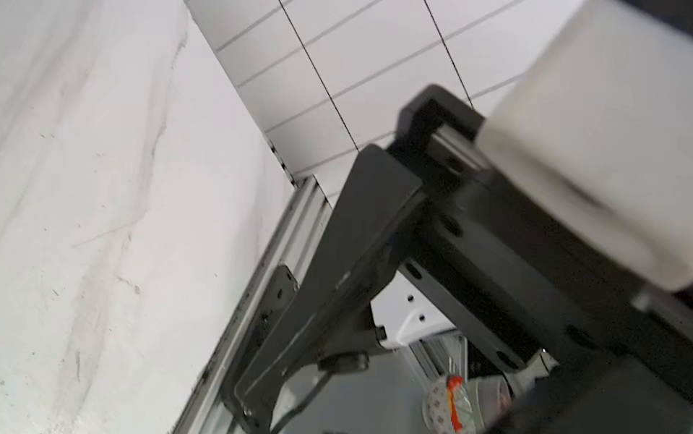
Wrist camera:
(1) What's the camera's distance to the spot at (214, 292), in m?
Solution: About 0.508 meters.
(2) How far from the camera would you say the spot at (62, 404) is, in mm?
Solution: The depth is 322 millimeters.
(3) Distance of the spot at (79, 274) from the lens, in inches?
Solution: It's about 14.1 inches away.
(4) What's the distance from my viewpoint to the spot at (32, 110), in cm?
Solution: 35.6 centimeters from the camera.
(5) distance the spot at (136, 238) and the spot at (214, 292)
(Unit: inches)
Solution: It's about 4.5 inches.
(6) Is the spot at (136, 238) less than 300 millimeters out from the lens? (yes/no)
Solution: No.
